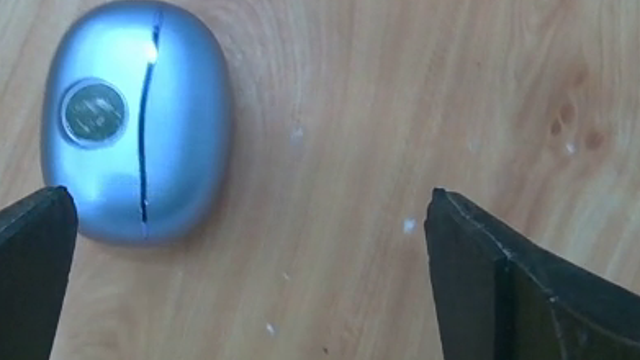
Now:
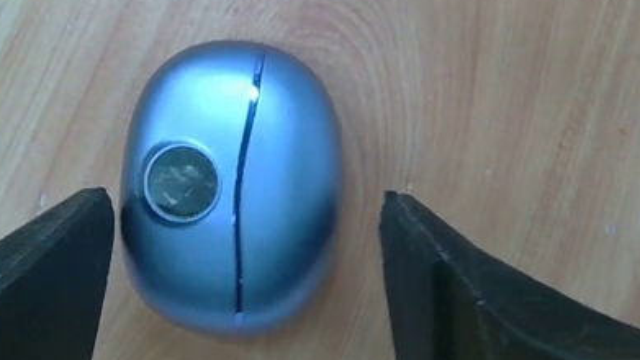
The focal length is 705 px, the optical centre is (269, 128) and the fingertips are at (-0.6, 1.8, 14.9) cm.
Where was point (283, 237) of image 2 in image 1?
[182, 156]
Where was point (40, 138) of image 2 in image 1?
out of view
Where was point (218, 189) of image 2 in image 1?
[125, 117]
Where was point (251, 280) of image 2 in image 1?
[154, 193]
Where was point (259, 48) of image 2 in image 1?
[159, 4]
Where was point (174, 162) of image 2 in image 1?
[87, 97]
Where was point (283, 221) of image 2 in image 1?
[182, 143]
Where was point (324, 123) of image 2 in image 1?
[216, 64]
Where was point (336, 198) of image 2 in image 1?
[228, 125]
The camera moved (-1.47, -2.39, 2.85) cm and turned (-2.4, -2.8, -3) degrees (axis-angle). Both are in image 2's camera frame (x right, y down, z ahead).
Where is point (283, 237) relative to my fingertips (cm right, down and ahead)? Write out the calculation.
Match in image 1: (182, 156)
Lens distortion: small
Without the rotation = (182, 156) rotated by (2.4, 2.8, 3) degrees = (216, 123)
Parallax in y = 123 - 237 = -114 px
Pixels from centre = 123 - 128 = -5 px
Depth = (focal length × move down - pixels from centre × move ahead) / parallax = (705 × (-2.39) - (-5) × 2.85) / (-114) = (-1684.95 - (-14.25)) / (-114) = -1670.7 / (-114) = 14.7 cm
Right of the camera = (x - centre x) × depth / focal length = (283 - 269) × 14.7 / 705 = 0.3 cm
Down from the camera = (y - centre y) × depth / focal length = (237 - 128) × 14.7 / 705 = 2.3 cm
Offset = (right, down, depth) - fingertips = (0.3, 2.3, 14.7) - (-0.6, 1.8, 14.9) = (0.9, 0.5, -0.2) cm
Between the fingers? yes
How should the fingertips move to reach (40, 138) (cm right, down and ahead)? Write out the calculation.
Match in image 1: out of view, so can't triangulate
Depth ≈ 17.2 cm
Right of the camera = (x - centre x) × depth / focal length = (40 - 269) × 17.2 / 705 = -5.6 cm
Down from the camera = (y - centre y) × depth / focal length = (138 - 128) × 17.2 / 705 = 0.2 cm
Offset = (right, down, depth) - fingertips = (-5.6, 0.2, 17.2) - (-0.6, 1.8, 14.9) = (-5.0, -1.6, 2.3) cm
Between the fingers? no
